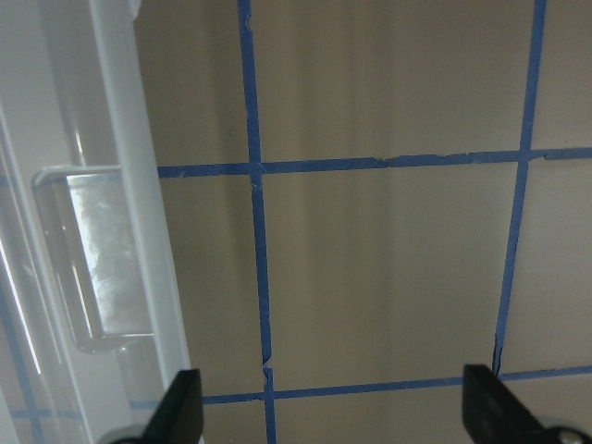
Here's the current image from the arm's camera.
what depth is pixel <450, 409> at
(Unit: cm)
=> 46.8cm.
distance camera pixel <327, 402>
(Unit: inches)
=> 17.9in.
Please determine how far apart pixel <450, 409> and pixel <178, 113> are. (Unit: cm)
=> 41.1cm.
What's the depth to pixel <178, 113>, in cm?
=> 35.0cm.
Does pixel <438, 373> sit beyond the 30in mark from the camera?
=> No.
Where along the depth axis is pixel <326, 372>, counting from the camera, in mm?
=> 442mm.
